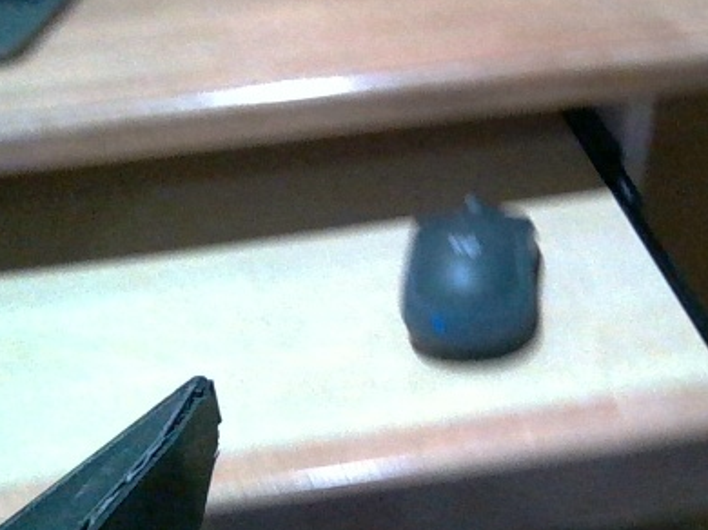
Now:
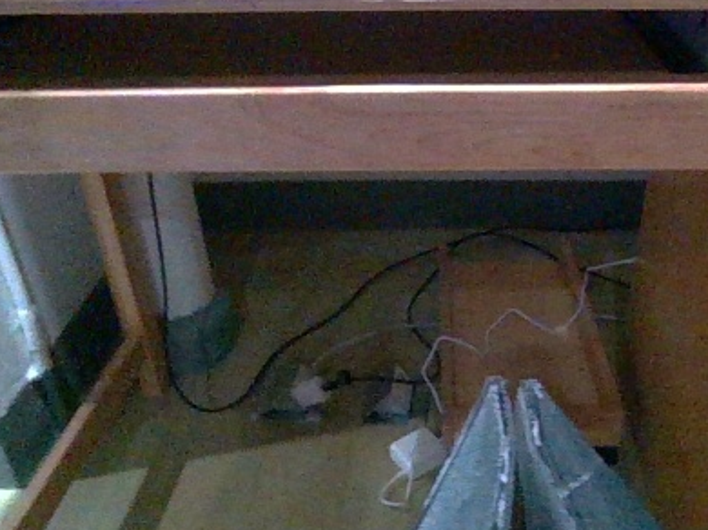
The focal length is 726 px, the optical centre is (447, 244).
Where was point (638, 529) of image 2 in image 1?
on the gripper
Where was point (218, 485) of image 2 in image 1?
hidden
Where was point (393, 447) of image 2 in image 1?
hidden
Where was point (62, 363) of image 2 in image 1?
hidden
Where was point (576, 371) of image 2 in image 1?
hidden
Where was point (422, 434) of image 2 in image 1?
hidden
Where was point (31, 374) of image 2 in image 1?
out of view
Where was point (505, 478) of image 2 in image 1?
on the gripper
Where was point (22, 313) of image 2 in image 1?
out of view
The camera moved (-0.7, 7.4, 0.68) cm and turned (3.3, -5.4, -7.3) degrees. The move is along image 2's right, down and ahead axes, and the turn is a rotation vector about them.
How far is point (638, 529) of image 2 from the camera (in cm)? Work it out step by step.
In image 1: it moves with the camera, so can't triangulate
Depth ≈ 7.0 cm
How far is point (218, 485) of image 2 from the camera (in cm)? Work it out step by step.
In image 1: hidden, so can't triangulate
Depth ≈ 110.7 cm
